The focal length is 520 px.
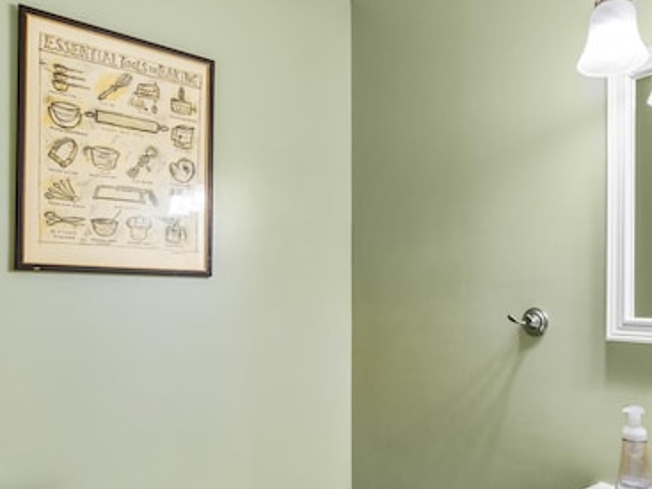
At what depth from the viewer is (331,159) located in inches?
73.3

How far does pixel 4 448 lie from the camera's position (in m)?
1.25

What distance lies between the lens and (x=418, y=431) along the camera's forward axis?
1528 millimetres

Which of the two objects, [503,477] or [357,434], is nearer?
[503,477]

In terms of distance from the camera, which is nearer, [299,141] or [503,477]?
[503,477]

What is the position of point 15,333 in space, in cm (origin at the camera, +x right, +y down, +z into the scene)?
(-75, 22, 129)

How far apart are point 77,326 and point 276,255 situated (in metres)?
0.61

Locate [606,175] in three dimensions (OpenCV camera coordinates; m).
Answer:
(0.62, -0.15, 1.13)

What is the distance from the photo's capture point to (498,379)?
1310 millimetres

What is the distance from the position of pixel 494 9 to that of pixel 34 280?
4.49 ft

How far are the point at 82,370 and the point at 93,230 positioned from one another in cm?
37

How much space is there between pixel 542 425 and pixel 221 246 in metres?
1.03

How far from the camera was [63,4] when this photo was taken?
1.45m

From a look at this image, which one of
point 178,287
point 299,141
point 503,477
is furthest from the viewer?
point 299,141

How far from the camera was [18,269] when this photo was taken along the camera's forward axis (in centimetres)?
131

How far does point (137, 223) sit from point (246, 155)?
0.40m

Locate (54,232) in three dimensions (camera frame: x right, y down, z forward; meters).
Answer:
(-0.67, -0.02, 1.36)

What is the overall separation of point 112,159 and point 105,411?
26.4 inches

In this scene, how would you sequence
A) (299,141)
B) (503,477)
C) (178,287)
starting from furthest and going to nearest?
(299,141)
(178,287)
(503,477)

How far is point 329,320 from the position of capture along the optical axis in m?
1.80

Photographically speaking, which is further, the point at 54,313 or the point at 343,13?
the point at 343,13

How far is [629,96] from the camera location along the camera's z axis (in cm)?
110

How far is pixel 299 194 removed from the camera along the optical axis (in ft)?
5.82
